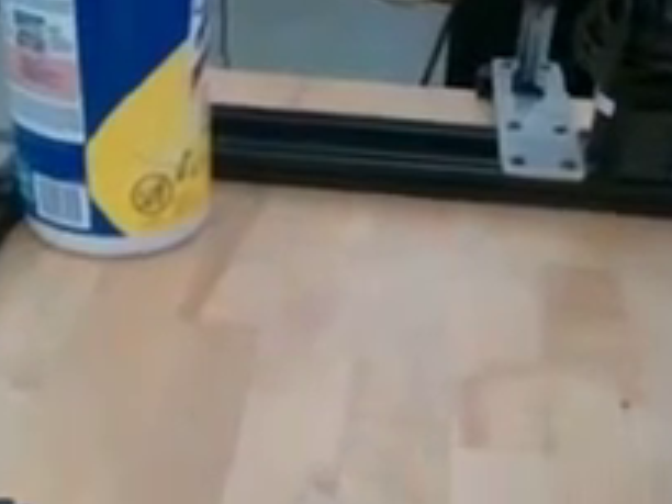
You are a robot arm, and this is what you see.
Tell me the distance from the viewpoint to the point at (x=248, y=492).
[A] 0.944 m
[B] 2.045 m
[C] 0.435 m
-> [C]
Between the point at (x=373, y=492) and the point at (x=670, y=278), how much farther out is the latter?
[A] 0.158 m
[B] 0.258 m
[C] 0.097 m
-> [A]
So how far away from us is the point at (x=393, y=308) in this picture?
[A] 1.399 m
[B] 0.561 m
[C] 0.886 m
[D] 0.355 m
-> [B]
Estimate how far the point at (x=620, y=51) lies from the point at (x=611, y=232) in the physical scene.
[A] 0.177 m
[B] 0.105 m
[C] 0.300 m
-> [B]
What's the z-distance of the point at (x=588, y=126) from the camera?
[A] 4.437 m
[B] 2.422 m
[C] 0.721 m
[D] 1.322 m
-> [C]
